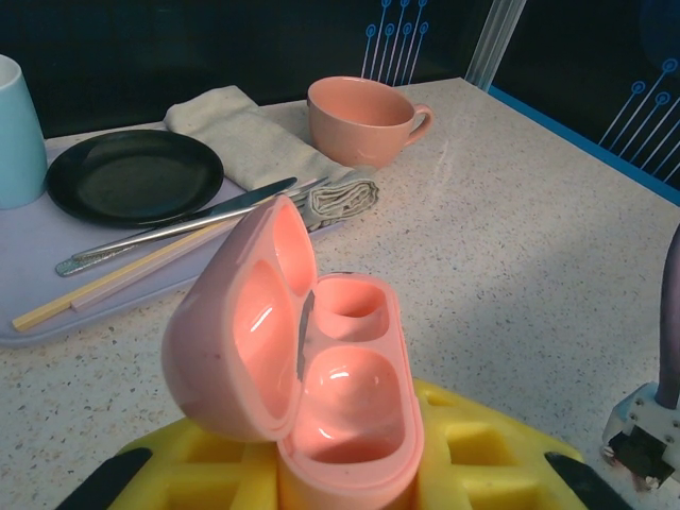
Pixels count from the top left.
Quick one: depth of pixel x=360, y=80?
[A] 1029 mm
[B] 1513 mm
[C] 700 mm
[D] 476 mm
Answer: [D] 476 mm
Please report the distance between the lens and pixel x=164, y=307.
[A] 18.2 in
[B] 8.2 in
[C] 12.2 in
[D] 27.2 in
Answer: [C] 12.2 in
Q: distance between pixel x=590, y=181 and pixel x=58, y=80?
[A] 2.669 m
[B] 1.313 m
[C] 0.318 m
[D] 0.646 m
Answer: [D] 0.646 m
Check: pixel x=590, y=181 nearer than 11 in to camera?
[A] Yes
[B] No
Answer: [B] No
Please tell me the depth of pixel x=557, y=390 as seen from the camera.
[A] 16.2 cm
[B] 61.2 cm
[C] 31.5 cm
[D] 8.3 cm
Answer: [C] 31.5 cm
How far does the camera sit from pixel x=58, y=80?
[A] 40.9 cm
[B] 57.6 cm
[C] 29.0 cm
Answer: [A] 40.9 cm
